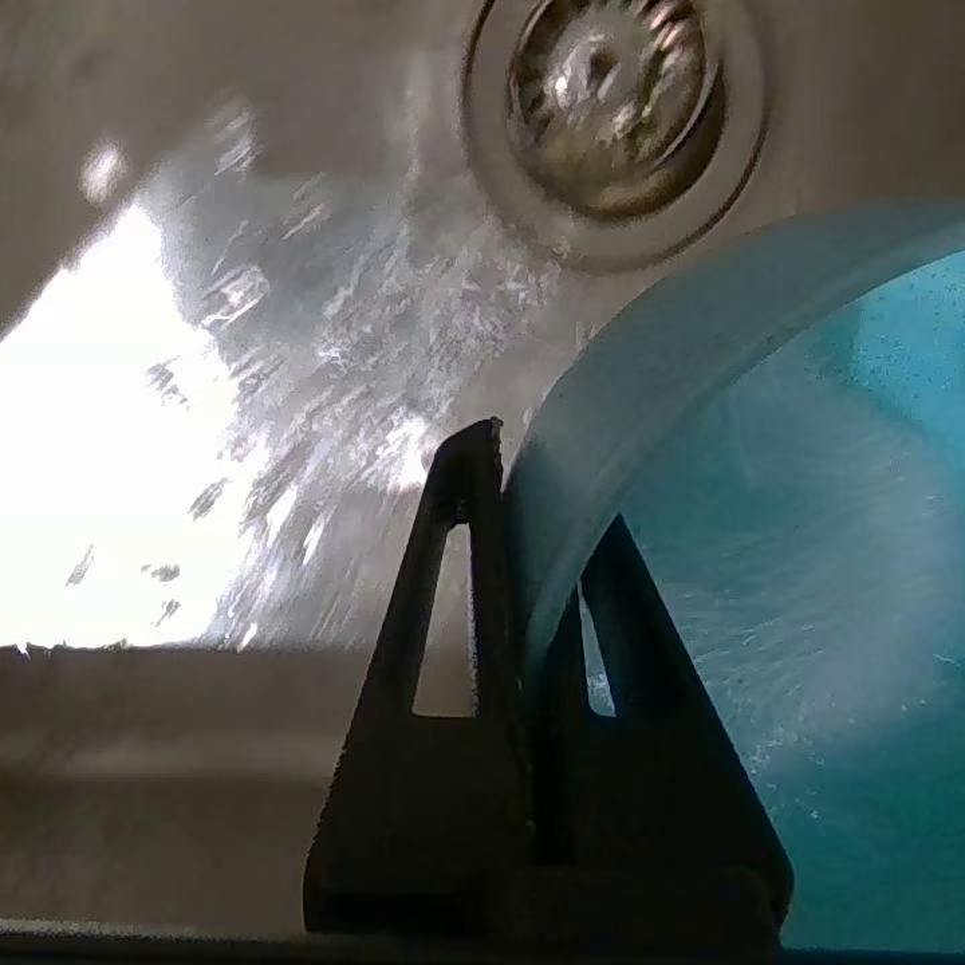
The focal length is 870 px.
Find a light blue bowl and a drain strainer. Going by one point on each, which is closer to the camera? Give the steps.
Light blue bowl: pixel (916, 424), depth ~ 14.9 cm
Drain strainer: pixel (611, 82), depth ~ 30.1 cm
Compare the depths: 14.9 < 30.1
Closer: light blue bowl
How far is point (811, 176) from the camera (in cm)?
31.6
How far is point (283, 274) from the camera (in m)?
0.296
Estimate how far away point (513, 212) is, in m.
0.304
